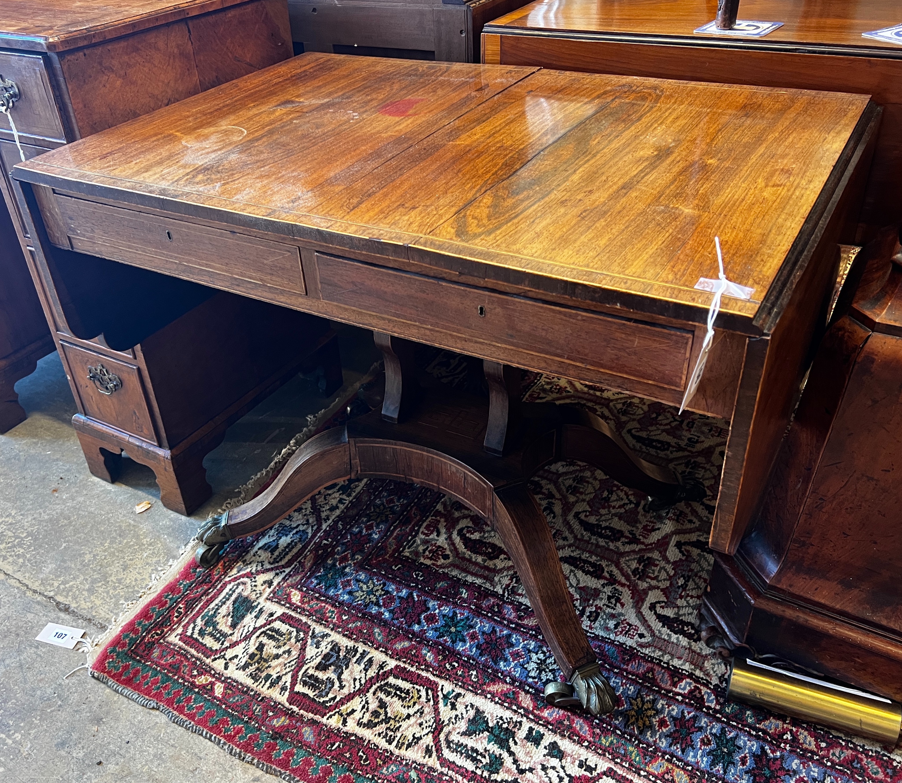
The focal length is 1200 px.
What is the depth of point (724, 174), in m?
1.312
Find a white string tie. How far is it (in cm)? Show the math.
Position in the image: (713, 310)
Edge pixels: (681, 411), (719, 238)
Span in pixels = √((719 − 681)² + (411 − 238)²) = 177 px
Physical span ≈ 16.4 cm
Depth = focal length × physical span / span in pixels = 1200 × 16.4 / 177 = 111.2 cm
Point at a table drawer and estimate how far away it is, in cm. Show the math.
Position in the image: (514, 324)
Edge pixels: (319, 275), (687, 364)
Span in pixels = √((687 − 319)² + (364 − 275)²) = 379 px
Physical span ≈ 38.5 cm
Depth = focal length × physical span / span in pixels = 1200 × 38.5 / 379 = 121.9 cm
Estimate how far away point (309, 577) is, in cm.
170.8
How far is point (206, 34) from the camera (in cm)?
172.3
